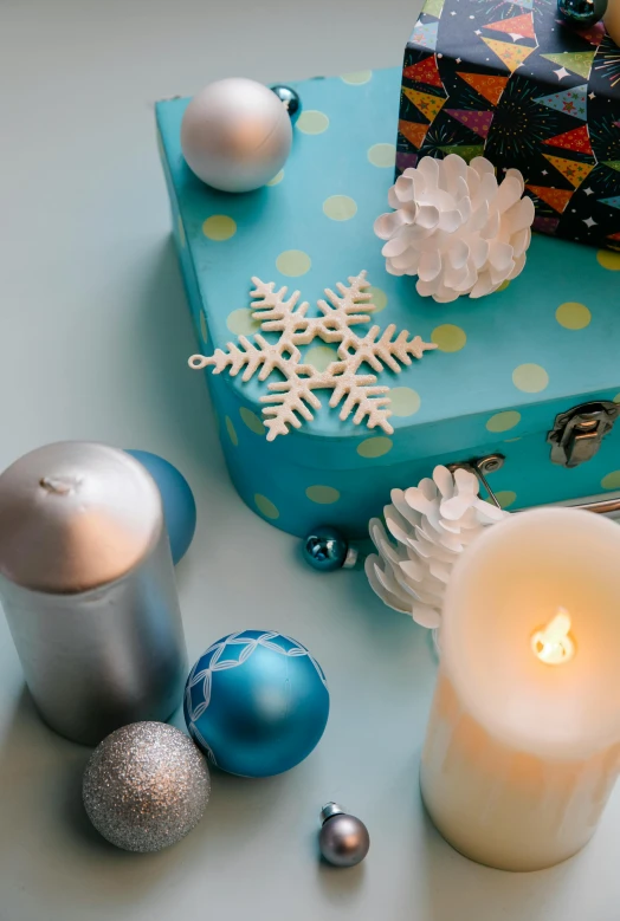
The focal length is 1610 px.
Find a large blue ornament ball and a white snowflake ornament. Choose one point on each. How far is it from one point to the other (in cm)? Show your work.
Large blue ornament ball: at (256, 704), depth ≈ 61.3 cm
White snowflake ornament: at (307, 376), depth ≈ 67.8 cm
Gap across the image ≈ 13.0 cm
Depth gap = 67.8 - 61.3 = 6.5 cm
Distance = sqrt(gap across the image^2 + depth gap^2) = sqrt(13.0^2 + 6.5^2) = 14.5 cm
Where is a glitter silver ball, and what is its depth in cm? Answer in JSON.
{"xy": [146, 786], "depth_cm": 59.9}
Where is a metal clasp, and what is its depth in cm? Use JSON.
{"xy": [581, 432], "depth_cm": 69.8}
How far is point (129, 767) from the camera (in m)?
0.60
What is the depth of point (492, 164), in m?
0.70
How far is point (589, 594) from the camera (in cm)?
54.9
